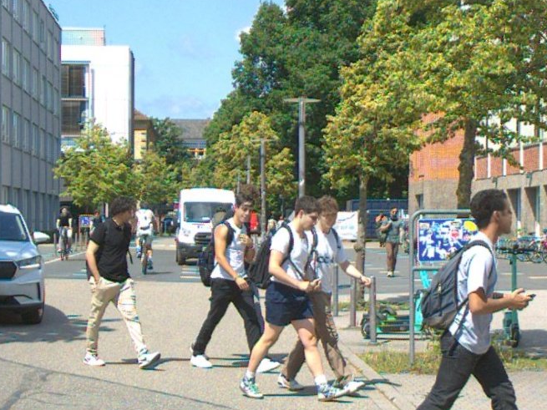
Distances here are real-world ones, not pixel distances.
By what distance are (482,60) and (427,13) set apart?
207 centimetres

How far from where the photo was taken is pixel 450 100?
44.9 feet

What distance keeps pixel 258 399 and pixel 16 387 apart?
2.32 m

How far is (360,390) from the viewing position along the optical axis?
1256cm

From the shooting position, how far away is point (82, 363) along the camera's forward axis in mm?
14653

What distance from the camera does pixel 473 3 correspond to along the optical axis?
14502mm

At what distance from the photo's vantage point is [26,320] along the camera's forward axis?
18662 millimetres

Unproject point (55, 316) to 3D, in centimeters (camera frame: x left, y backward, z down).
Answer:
(344, -2120, 168)

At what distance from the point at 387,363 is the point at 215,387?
2370 millimetres

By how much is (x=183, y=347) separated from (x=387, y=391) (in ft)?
15.0

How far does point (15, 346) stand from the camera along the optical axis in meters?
16.3

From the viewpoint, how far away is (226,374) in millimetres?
14139

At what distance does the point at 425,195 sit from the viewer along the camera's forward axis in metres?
63.0

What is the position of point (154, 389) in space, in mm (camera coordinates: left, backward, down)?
(1111, -12494, 1639)

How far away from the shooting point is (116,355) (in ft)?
51.2

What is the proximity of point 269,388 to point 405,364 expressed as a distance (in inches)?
91.2

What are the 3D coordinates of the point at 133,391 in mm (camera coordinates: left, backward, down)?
(1296, -12380, 1637)
